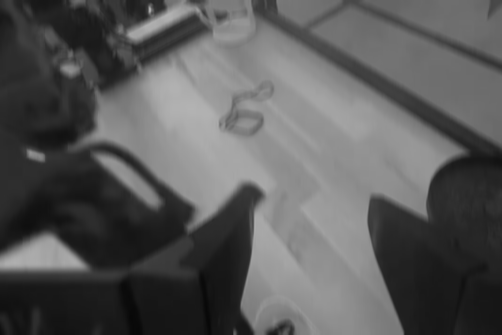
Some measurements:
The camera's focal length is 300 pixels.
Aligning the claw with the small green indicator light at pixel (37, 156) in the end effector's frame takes 127 mm left and 7 mm up.
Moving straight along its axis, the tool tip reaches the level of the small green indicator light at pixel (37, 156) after 41 mm.
